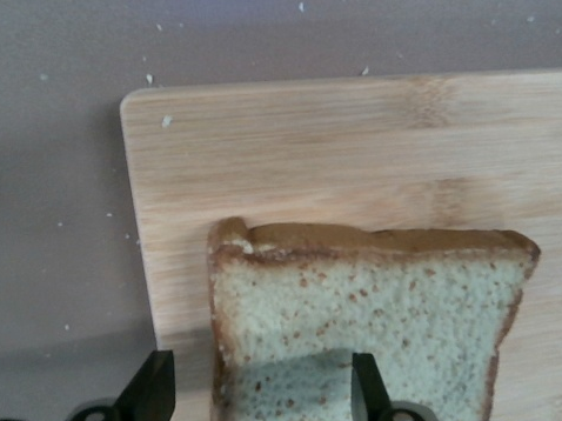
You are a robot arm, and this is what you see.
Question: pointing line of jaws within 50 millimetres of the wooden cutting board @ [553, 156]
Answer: no

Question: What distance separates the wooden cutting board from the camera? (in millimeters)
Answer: Relative to the camera, the wooden cutting board sits at a depth of 171 millimetres.

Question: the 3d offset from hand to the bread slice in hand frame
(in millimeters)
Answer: To bring the fingertips to the bread slice, the gripper must move 14 millimetres right, 34 millimetres up and 15 millimetres back.

